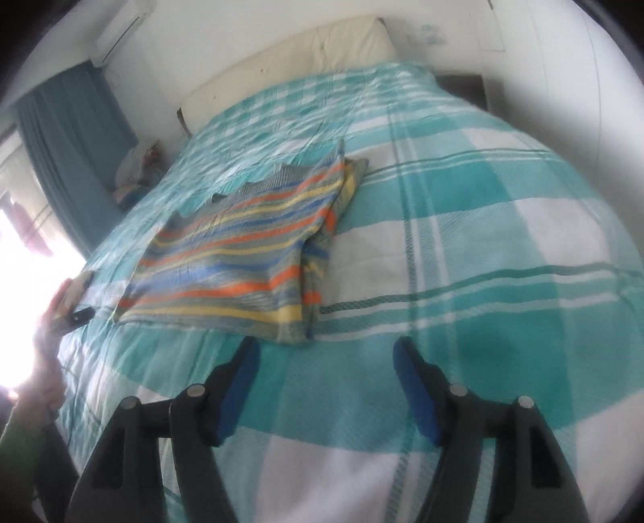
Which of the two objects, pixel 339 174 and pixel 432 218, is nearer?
pixel 432 218

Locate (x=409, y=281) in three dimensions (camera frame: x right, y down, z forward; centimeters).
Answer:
(5.5, 0.4, 15.5)

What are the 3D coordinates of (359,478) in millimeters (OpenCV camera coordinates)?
(16, 97, 87)

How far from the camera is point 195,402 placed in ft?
0.207

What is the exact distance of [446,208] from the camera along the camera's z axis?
0.180m

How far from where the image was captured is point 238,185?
419mm

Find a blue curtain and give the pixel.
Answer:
(69, 161)

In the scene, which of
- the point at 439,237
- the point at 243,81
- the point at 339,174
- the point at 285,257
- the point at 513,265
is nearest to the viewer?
the point at 513,265

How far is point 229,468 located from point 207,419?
88 mm

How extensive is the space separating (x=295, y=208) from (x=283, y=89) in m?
1.410

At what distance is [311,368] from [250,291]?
90 millimetres

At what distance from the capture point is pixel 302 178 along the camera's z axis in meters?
0.315

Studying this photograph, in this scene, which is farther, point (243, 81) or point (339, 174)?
point (243, 81)

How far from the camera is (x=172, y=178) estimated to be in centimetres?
122.7

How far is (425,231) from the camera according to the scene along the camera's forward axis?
176mm

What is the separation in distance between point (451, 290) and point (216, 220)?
32.7 cm

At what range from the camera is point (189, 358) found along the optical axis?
7.03 inches

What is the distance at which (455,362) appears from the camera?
0.109 metres
